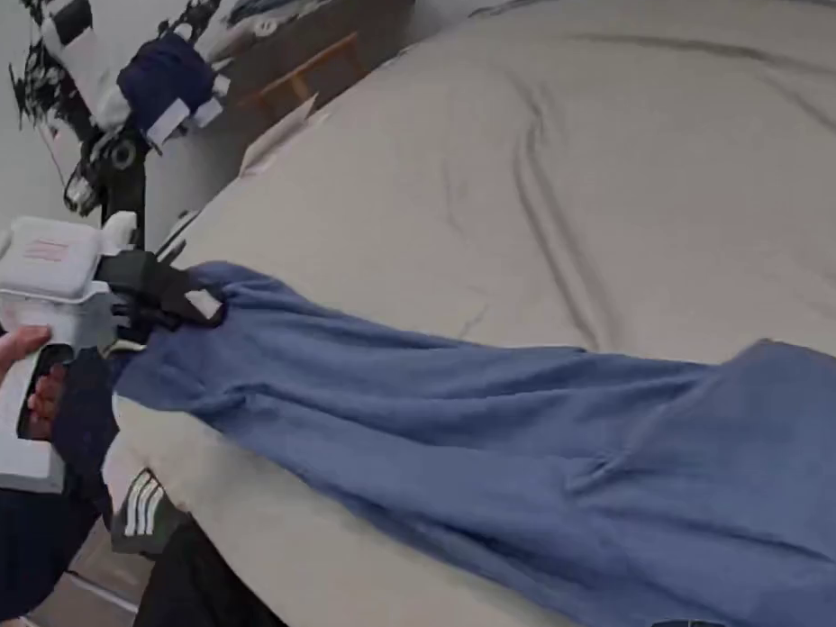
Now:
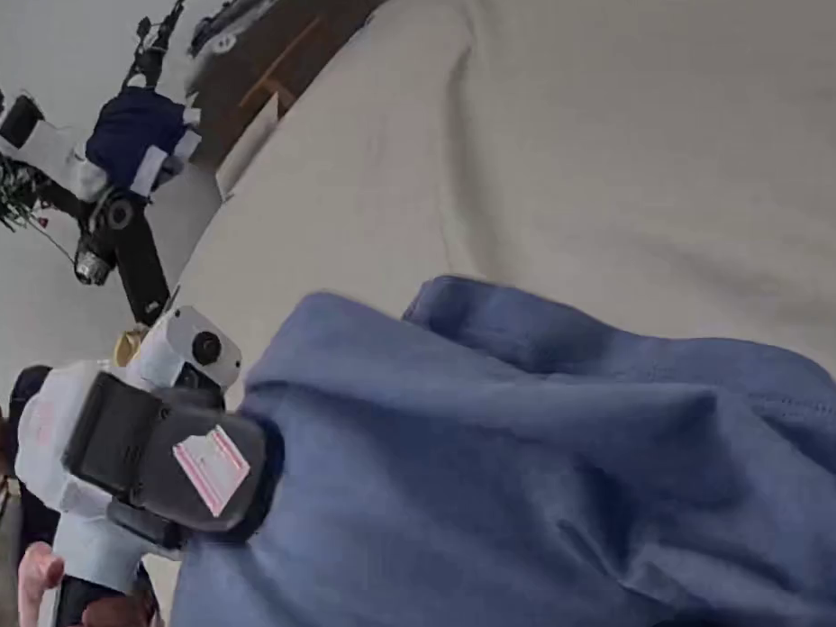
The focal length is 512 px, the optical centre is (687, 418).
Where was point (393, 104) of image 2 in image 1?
[464, 148]
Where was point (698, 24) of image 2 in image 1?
[717, 166]
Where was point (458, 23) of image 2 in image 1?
[519, 98]
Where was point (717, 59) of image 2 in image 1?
[728, 193]
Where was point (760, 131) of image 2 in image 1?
[750, 241]
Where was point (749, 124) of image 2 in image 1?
[744, 237]
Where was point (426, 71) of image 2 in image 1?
[494, 131]
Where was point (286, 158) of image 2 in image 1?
[332, 157]
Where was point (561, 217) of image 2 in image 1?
[632, 263]
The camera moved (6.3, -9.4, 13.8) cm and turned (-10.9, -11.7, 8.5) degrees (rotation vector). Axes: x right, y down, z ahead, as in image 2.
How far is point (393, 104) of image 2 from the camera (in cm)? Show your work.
In image 1: (464, 148)
Lens distortion: too large to triangulate
Depth ≈ 38.2 cm
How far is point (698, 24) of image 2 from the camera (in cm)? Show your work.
In image 1: (717, 166)
Lens distortion: too large to triangulate
Depth ≈ 23.4 cm
